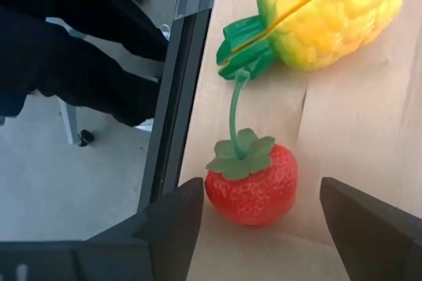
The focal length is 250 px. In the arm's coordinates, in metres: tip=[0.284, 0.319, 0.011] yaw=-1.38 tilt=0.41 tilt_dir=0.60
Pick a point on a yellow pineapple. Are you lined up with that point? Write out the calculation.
Yellow pineapple: pixel (330, 27)
Spot straight below the gripper: (265, 185)
Offset right in the image ≈ 0.025 m
Offset up in the image ≈ 0.060 m
Image right, in the arm's axes = (cos(yaw), sin(yaw)) = (cos(-1.38), sin(-1.38)) = (0.190, -0.982)
Image up, in the arm's axes = (-sin(yaw), cos(yaw)) = (0.982, 0.190)
Move = offset right × image right + offset up × image up = 0.025 × (0.190, -0.982) + 0.060 × (0.982, 0.190) = (0.064, -0.013) m
Goal = tip + move = (0.284, 0.319) + (0.064, -0.013) = (0.348, 0.306) m
Length of the move = √(0.064² + (-0.013)²) = 0.065 m
Lined up (within 0.02 m)? 0.065 ≥ 0.02, so no
